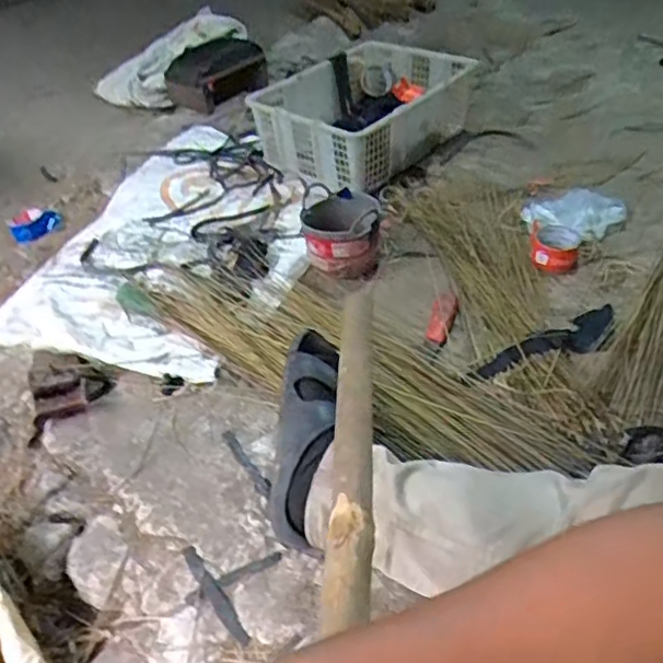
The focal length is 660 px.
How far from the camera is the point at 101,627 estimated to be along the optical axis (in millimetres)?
767

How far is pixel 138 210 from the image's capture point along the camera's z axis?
52.81 inches

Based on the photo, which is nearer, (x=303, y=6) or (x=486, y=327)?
(x=486, y=327)

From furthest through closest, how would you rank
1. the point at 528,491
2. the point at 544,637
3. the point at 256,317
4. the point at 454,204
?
the point at 454,204, the point at 256,317, the point at 528,491, the point at 544,637

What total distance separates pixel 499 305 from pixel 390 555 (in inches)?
20.00

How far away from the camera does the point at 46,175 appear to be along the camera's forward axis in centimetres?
155.8

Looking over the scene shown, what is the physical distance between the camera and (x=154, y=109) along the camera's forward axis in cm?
169.3

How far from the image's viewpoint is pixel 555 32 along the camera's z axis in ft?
7.12

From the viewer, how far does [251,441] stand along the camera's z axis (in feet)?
3.00

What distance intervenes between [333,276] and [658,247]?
62.4 centimetres

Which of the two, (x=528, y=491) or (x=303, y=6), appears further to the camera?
(x=303, y=6)

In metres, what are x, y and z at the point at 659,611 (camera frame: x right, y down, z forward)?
(0.145, 0.123, 0.290)

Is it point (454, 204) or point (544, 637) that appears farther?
point (454, 204)

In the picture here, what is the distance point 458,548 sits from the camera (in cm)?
63.0

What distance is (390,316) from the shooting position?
41.97 inches

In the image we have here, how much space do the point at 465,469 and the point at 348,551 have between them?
0.25 m

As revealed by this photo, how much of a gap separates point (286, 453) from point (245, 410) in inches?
6.11

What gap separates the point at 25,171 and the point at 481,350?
1.20 meters

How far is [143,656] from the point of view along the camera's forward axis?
2.354 feet

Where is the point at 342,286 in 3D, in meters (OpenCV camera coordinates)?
(0.020, -0.078, 1.122)

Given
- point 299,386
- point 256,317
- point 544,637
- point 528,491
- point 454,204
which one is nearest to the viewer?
point 544,637

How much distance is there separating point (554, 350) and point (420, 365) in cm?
20.6

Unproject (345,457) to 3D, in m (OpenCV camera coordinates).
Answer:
(0.011, 0.103, 0.534)
